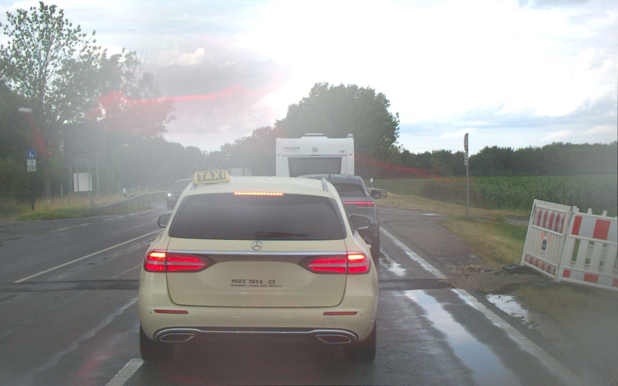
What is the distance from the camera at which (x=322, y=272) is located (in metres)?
7.63

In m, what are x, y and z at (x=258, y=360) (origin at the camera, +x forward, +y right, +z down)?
(7.46, -0.32, 1.15)

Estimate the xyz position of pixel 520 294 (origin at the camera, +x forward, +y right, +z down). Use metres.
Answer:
(14.77, 2.86, 1.40)

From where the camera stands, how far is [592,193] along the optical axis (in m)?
45.8

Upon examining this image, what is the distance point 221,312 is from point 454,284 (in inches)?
318

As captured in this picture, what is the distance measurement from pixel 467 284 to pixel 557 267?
4.03 ft

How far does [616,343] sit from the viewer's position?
31.2 feet

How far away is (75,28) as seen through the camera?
209 ft

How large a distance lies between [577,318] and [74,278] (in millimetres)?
7973

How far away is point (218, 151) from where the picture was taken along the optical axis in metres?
7.91

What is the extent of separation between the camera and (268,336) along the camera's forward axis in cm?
749

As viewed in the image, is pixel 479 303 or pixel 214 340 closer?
pixel 214 340

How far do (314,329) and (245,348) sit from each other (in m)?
0.50

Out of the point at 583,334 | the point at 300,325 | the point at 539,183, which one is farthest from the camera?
the point at 539,183

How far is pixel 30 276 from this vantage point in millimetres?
16515

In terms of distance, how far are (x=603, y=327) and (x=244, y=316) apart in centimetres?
440

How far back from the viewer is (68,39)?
63589mm

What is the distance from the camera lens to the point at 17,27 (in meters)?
64.6

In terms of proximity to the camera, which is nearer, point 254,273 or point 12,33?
point 254,273

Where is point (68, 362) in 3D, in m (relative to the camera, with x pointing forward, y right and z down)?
(8.82, -1.91, 1.38)

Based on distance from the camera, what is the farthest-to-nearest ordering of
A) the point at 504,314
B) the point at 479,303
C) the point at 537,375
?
1. the point at 479,303
2. the point at 504,314
3. the point at 537,375

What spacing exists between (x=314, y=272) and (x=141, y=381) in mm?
1479

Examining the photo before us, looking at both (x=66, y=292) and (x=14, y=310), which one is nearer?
(x=14, y=310)
